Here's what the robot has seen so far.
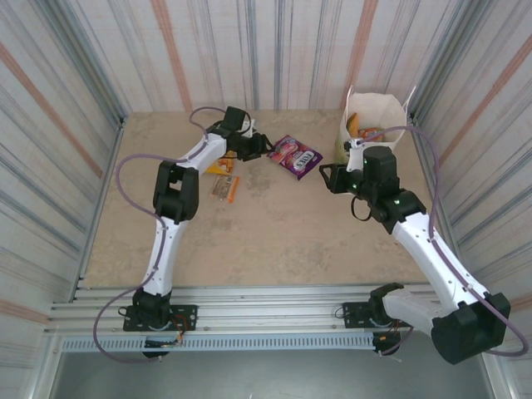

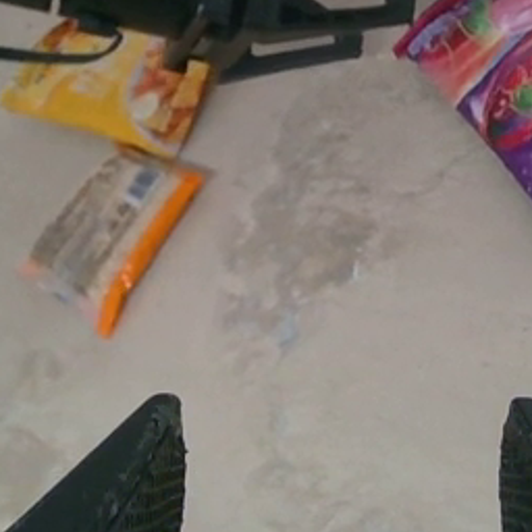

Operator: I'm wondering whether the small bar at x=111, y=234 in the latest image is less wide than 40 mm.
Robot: No.
